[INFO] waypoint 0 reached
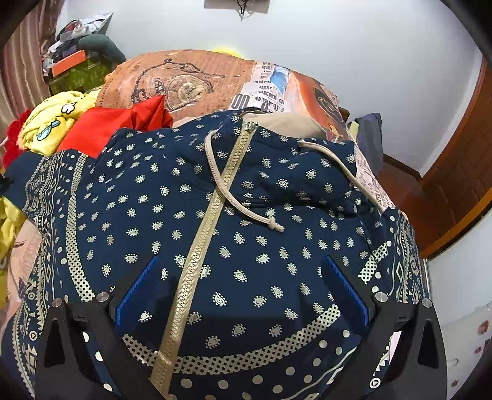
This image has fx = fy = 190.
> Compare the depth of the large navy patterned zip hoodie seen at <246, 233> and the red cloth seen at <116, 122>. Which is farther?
The red cloth.
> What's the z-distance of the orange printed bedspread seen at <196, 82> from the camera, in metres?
Approximately 0.443 m.
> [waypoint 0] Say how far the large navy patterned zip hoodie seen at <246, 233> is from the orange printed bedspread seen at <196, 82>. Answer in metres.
Approximately 0.467 m.
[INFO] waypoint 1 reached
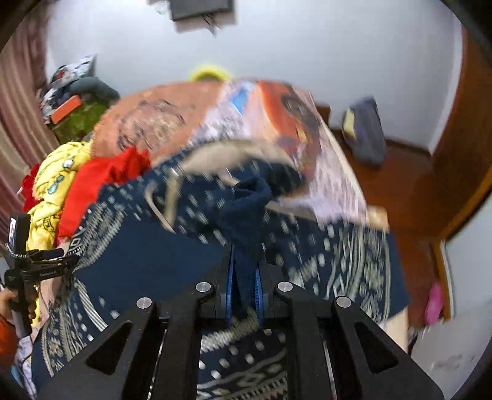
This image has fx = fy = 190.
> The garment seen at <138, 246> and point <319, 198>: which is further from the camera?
Point <319, 198>.
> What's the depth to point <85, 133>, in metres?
Approximately 1.080 m.
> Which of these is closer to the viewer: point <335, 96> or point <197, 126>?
Point <197, 126>.
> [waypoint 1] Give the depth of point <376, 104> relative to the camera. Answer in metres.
Approximately 1.037 m.
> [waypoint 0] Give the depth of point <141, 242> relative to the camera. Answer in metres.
Approximately 0.155 m.
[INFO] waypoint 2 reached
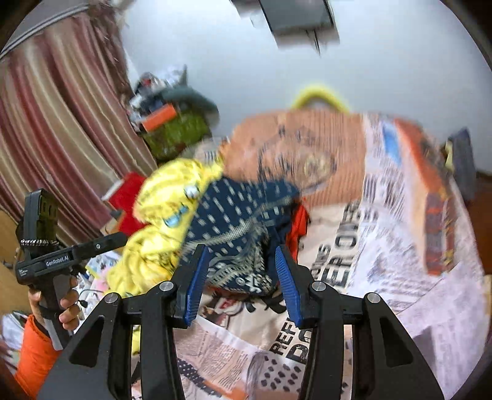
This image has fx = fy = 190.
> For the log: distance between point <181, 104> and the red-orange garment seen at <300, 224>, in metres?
Approximately 1.371 m.
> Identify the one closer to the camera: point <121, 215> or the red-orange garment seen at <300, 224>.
The red-orange garment seen at <300, 224>.
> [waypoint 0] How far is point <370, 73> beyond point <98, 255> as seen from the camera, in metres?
Approximately 0.719 m.
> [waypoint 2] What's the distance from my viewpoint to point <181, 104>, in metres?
Approximately 1.282 m.
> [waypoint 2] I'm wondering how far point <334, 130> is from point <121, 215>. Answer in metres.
Approximately 0.755 m.
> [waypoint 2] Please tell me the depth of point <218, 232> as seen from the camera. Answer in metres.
Approximately 0.326 m.
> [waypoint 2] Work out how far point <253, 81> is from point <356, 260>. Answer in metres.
Approximately 1.366 m.
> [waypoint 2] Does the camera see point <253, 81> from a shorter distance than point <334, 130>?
No.
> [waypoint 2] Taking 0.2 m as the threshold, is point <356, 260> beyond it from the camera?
Yes.
